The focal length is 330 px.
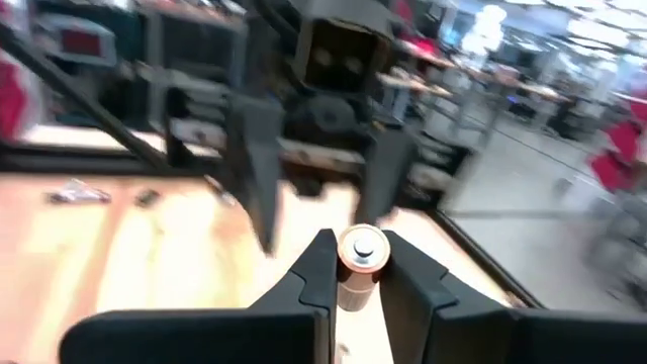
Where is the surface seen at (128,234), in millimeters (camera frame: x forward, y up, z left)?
(432, -67, 261)

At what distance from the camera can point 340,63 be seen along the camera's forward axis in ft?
0.623

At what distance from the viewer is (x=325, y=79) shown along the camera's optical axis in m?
0.198

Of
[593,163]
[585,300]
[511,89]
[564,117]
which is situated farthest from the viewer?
[564,117]

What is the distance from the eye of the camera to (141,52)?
2.266 m

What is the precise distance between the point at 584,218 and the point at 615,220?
898 millimetres

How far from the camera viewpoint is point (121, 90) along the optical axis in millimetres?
2336

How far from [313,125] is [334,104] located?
0.061 ft

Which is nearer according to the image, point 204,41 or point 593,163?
point 204,41

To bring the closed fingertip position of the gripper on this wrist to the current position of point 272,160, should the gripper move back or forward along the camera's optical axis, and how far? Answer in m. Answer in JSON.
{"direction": "forward", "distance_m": 0.043}

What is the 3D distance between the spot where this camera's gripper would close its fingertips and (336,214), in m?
0.483

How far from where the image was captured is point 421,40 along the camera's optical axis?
13.518 ft

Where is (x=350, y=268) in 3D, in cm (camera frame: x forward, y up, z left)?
(8.8, -2.3, -0.7)

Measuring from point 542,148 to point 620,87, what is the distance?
3.596 ft

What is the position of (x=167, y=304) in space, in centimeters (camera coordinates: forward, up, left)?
(35.3, -13.1, 17.1)

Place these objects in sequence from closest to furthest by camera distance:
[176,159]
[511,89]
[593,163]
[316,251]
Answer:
[316,251], [176,159], [593,163], [511,89]

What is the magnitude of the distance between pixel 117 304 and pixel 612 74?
571.5cm

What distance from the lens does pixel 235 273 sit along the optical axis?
41.4 centimetres

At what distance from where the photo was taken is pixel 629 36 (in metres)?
4.008

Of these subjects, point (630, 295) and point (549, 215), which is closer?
point (630, 295)

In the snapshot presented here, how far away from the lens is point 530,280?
200.5cm

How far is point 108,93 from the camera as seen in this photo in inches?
90.17

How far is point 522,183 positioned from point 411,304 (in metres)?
4.061

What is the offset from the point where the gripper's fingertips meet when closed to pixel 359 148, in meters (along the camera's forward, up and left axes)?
(0.090, 0.040, -0.010)

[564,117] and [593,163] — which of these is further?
[564,117]

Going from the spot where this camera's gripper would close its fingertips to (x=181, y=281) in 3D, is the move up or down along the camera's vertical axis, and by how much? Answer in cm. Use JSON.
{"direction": "down", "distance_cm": 9.7}

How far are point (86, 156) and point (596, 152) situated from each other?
417.2 cm
